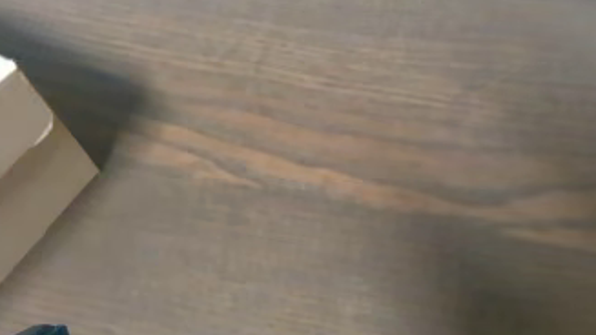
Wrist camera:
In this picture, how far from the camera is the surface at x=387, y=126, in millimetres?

363 mm

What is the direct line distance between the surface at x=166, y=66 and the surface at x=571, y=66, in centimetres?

27.0 cm

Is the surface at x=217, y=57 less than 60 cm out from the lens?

yes

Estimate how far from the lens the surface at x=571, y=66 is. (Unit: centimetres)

37.3 cm

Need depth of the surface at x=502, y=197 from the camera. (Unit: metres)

0.330 m

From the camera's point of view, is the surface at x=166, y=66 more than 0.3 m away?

yes

